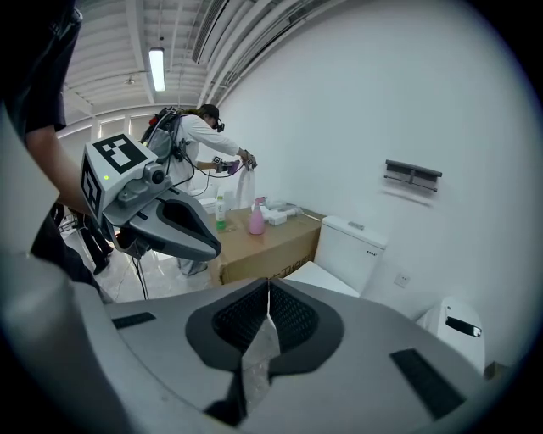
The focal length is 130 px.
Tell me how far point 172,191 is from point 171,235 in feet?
0.25

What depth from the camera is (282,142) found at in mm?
1205

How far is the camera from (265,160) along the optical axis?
4.874 ft

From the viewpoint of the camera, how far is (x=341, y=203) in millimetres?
842

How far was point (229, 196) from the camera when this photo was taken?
6.826ft

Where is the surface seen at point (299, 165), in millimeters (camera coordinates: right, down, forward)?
(275, -443, 1084)

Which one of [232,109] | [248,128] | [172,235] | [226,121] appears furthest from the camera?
[226,121]

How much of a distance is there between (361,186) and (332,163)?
266 mm

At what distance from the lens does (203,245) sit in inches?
5.24

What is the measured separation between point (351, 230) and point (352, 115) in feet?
2.46

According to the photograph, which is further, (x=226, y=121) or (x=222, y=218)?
(x=226, y=121)

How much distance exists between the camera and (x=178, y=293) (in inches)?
36.27

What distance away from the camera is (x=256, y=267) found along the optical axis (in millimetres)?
560

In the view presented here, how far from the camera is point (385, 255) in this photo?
625 millimetres

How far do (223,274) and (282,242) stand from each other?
314 mm

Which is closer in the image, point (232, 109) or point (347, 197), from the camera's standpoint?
point (347, 197)

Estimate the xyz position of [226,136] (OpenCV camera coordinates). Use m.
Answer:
(-0.928, -1.712, 2.430)

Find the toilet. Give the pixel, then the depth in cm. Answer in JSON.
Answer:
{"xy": [348, 253], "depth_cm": 59.9}
